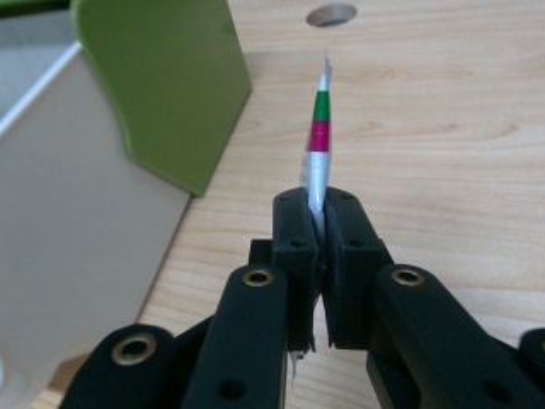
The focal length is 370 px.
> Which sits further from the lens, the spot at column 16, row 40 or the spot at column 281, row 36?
The spot at column 281, row 36
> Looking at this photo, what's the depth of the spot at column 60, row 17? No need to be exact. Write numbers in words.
Seventeen centimetres
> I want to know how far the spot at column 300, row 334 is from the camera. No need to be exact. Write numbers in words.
Eight centimetres
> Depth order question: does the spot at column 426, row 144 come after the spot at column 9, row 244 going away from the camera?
Yep
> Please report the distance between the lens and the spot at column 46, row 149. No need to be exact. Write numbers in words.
Fourteen centimetres
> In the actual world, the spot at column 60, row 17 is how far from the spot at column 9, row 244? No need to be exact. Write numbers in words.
Eleven centimetres
